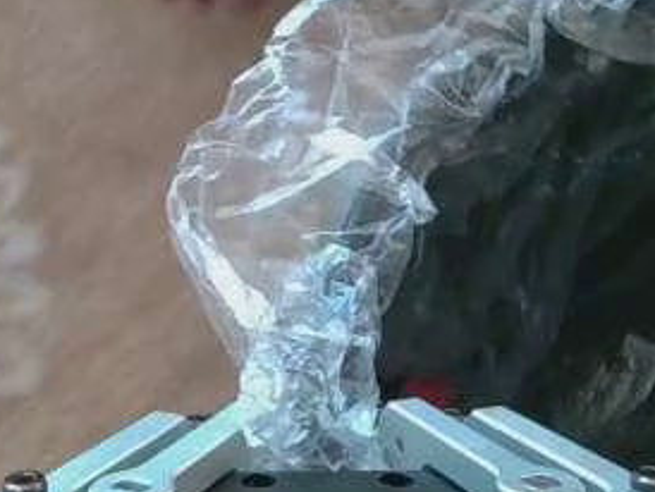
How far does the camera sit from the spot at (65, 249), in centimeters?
I'd say 63.2 cm.

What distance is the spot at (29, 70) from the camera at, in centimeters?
That's 71.9 cm.

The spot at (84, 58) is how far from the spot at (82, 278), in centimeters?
About 22.4 cm apart.

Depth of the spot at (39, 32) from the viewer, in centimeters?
It's about 75.0 cm away.

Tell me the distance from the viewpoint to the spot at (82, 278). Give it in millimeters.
It's 623 mm away.

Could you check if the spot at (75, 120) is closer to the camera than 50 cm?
Nope.

